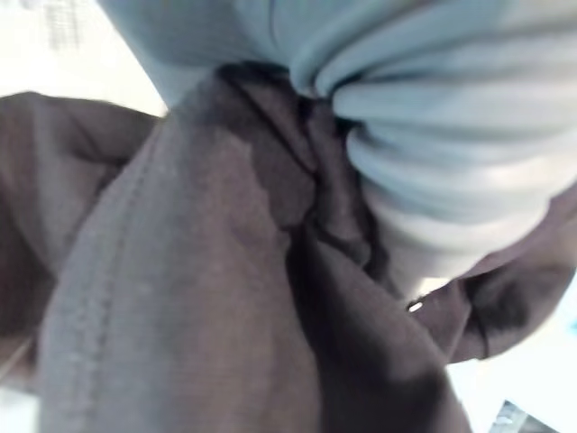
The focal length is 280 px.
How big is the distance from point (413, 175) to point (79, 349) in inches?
2.55

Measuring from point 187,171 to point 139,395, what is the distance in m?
0.04

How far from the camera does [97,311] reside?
44 millimetres

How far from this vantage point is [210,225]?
0.05m

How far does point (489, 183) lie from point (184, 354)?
0.212 feet

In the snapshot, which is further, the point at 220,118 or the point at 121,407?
the point at 220,118

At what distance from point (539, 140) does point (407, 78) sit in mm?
26

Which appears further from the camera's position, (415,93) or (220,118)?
(220,118)

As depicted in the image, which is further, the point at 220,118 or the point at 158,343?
the point at 220,118

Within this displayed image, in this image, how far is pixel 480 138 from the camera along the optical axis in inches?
1.94

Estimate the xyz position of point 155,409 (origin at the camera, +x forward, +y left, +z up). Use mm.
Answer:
(38, 19, -24)

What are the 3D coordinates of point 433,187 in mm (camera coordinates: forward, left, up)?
(60, -29, 10)

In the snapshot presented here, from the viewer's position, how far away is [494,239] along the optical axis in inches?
2.87

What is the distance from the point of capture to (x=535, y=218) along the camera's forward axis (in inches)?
2.91

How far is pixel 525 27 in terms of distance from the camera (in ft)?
0.11

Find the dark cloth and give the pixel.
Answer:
(226, 299)

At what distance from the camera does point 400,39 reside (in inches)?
1.62

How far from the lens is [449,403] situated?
0.195 feet
